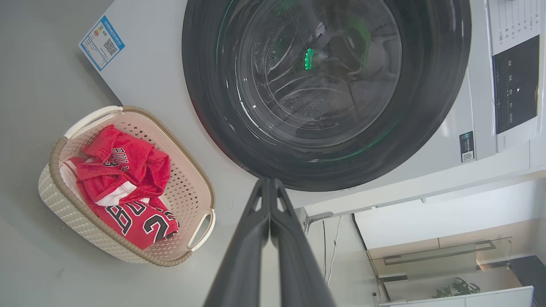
Q1. Let me know the depth of the basket near (72, 213). Tell me briefly.
A1. The range from the camera to the basket near (72, 213) is 25.6 centimeters.

Q2. Please determine whether pixel (168, 104) is closer to the camera than pixel (206, 279).
A2. Yes

Q3. Please tell me the depth of pixel (265, 152) as seen from the camera. Tell me briefly.
A3. The camera sees pixel (265, 152) at a depth of 42.1 centimeters.

Q4. Next, the distance between pixel (177, 91) and pixel (122, 70). Tell me briefly.
A4. The segment joining pixel (177, 91) and pixel (122, 70) has a length of 11.6 centimeters.

